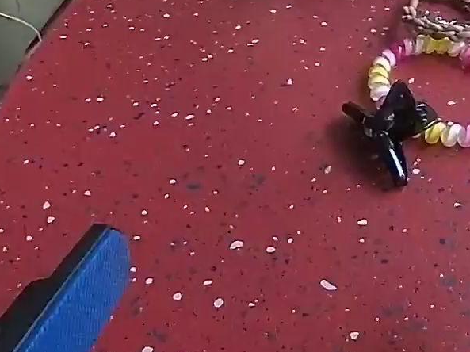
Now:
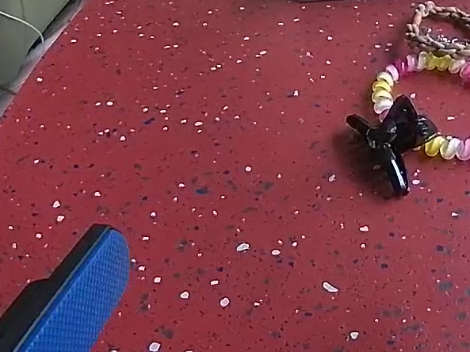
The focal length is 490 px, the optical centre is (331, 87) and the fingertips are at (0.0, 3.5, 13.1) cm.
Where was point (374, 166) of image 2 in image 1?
[371, 156]
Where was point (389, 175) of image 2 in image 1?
[388, 165]
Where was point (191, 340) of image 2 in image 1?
[184, 344]
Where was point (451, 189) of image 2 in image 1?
[453, 177]
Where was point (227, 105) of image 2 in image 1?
[219, 96]
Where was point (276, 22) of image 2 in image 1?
[268, 10]
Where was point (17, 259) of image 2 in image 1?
[8, 263]
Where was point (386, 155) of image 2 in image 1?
[384, 144]
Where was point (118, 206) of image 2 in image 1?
[108, 205]
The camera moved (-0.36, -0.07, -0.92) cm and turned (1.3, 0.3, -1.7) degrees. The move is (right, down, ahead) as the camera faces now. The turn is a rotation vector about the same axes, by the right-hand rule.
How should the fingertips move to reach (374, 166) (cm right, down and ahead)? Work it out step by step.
Match in image 1: (371, 156)
Lens distortion: small
Corrected for the turn = (371, 156) rotated by (-1.3, -0.3, 1.7) degrees = (366, 168)
Disparity in x = 366 - 374 = -8 px, too small to triangulate
Estimated depth ≈ 20.1 cm
Right of the camera = (x - centre x) * depth / focal length = (374 - 331) * 20.1 / 490 = 1.8 cm
Down from the camera = (y - centre y) * depth / focal length = (166 - 87) * 20.1 / 490 = 3.2 cm
Offset = (right, down, depth) - fingertips = (1.8, 3.2, 20.1) - (0.0, 3.5, 13.1) = (1.8, -0.3, 7.0) cm
Between the fingers? no
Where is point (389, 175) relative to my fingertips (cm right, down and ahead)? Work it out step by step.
Match in image 1: (388, 165)
Lens distortion: small
Corrected for the turn = (388, 165) rotated by (-1.3, -0.3, 1.7) degrees = (383, 178)
Disparity in x = 383 - 389 = -6 px, too small to triangulate
Estimated depth ≈ 18.6 cm
Right of the camera = (x - centre x) * depth / focal length = (389 - 331) * 18.6 / 490 = 2.2 cm
Down from the camera = (y - centre y) * depth / focal length = (175 - 87) * 18.6 / 490 = 3.3 cm
Offset = (right, down, depth) - fingertips = (2.2, 3.3, 18.6) - (0.0, 3.5, 13.1) = (2.2, -0.2, 5.5) cm
Between the fingers? no
